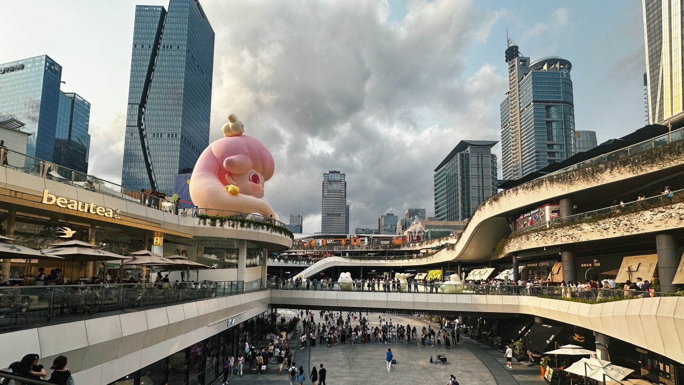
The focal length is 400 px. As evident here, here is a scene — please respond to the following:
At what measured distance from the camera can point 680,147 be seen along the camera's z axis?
1778 cm

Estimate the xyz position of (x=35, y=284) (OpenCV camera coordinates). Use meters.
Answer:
(-9.18, 2.75, 11.97)

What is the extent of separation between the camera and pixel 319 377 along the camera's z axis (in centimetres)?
1811

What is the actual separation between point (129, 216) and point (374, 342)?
20527 millimetres

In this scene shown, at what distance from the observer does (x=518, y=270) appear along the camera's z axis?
3516cm

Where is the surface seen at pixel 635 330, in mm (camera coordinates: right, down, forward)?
(10243, 4831, 13961)

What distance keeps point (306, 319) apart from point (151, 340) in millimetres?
29419

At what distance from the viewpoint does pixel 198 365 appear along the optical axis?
60.4ft

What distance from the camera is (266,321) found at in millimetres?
33875

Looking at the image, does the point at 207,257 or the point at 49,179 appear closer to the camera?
the point at 49,179

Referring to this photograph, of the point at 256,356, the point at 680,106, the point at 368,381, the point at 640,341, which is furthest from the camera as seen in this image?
the point at 680,106

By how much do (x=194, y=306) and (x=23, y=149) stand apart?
68.8 ft

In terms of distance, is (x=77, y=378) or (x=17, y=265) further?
(x=17, y=265)

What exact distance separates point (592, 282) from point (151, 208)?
74.9ft

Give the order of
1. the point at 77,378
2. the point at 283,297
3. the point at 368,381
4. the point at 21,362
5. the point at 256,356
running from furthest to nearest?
the point at 283,297
the point at 256,356
the point at 368,381
the point at 77,378
the point at 21,362

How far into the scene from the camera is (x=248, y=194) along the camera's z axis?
26969 mm

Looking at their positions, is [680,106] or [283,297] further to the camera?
[680,106]

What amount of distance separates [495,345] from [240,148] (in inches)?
892

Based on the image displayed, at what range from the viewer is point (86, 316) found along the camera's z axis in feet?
34.4

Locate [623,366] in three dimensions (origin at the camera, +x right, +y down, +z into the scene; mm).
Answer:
(13871, 8561, 19734)

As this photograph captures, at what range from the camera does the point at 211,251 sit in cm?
2564

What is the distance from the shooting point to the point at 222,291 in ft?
66.0

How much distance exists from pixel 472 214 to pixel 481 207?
12.5 feet
